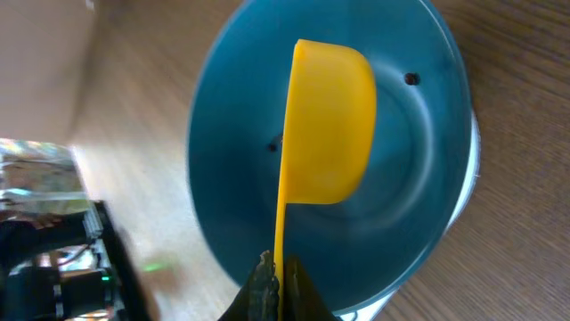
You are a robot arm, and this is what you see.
how much to nudge the hand left or right for the yellow scoop
Answer: 18 millimeters to the right
Is the yellow scoop beyond where the jaws end up after a 20 millimeters advance along their pointing direction?
1. No
2. Yes
Answer: 2
In the eye-in-hand camera, how far vertically is the yellow scoop from the gripper's approach line?
1. 48 millimeters up
2. 48 millimeters down
Answer: 1
